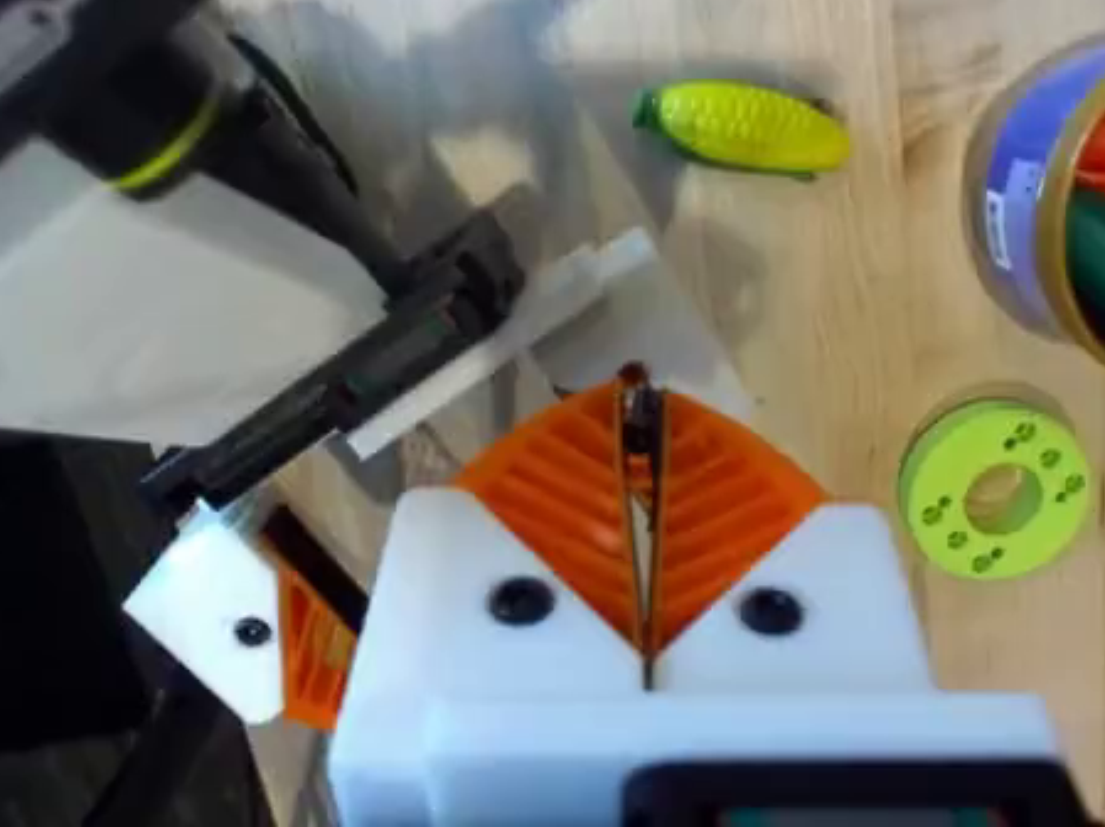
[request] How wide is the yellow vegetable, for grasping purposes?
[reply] Around 0.033 meters.
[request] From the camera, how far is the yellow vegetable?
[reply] Around 0.358 meters.
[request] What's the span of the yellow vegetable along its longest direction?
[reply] Around 0.088 meters.
